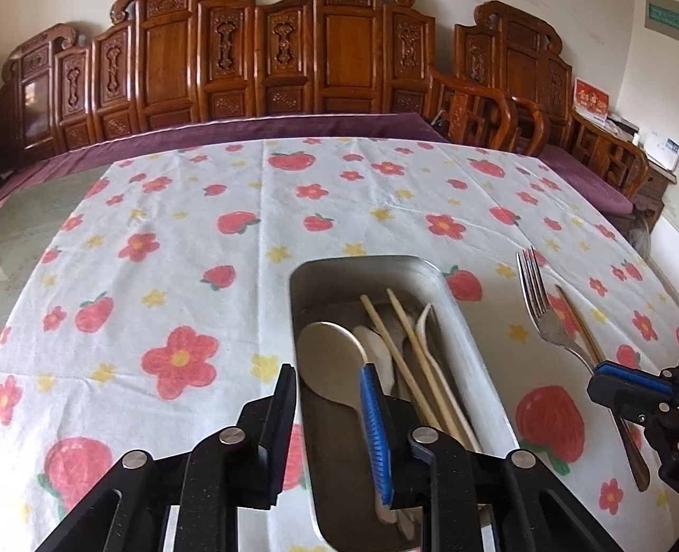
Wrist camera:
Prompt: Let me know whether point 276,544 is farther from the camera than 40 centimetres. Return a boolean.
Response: false

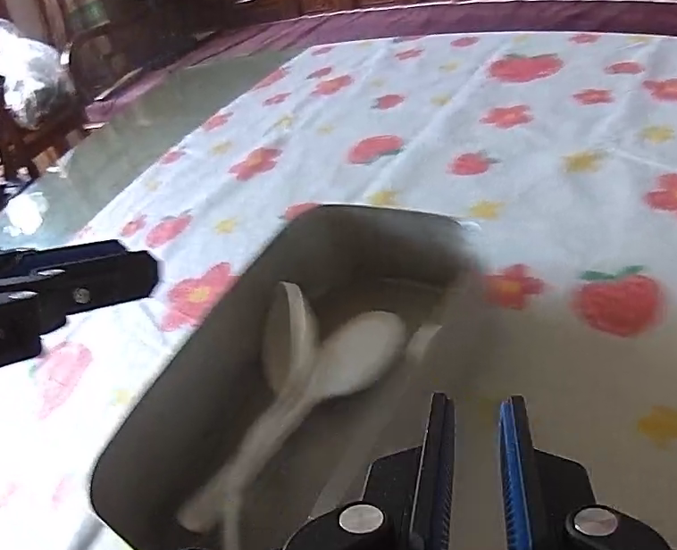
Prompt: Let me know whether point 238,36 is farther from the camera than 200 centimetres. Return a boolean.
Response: false

